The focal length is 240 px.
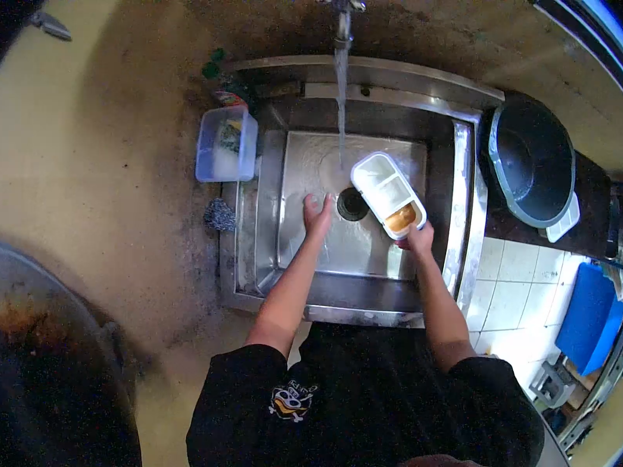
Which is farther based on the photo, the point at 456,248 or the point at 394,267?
the point at 394,267

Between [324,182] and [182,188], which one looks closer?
[182,188]

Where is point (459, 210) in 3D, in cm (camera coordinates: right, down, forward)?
(37.1, -6.1, 51.8)

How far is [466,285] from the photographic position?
51.0cm

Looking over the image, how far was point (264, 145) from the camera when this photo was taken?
75.1cm

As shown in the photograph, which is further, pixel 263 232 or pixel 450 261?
pixel 263 232

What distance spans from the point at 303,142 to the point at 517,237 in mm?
788

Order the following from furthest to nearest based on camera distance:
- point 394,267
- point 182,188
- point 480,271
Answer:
point 480,271 → point 394,267 → point 182,188

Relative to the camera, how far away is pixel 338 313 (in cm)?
56.8

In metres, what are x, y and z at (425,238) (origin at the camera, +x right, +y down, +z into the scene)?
(0.283, 0.011, 0.548)

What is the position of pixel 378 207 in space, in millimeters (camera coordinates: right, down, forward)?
(180, -70, 622)

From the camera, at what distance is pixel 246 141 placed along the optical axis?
472mm

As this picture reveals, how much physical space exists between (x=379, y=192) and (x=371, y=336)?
1.262 feet

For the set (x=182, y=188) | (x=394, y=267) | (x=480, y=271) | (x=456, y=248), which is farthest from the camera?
(x=480, y=271)

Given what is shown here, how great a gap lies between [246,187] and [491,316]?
159.8cm

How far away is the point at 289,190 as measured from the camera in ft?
2.569

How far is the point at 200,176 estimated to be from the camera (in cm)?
49.3

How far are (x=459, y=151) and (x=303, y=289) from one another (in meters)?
0.513

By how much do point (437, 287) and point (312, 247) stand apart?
0.295m

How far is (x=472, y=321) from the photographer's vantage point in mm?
1206

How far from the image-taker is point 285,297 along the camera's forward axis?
17.95 inches

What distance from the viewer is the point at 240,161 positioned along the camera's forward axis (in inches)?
18.14

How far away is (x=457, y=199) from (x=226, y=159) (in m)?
0.571
